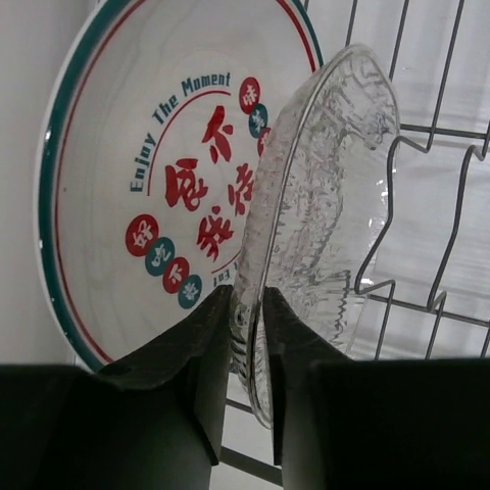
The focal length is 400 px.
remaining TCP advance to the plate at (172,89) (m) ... 0.070
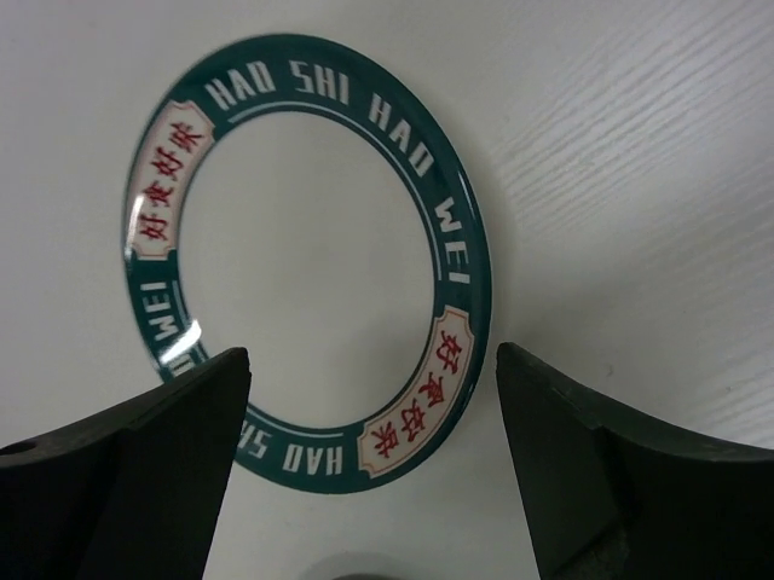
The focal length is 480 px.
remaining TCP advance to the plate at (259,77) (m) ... 0.120
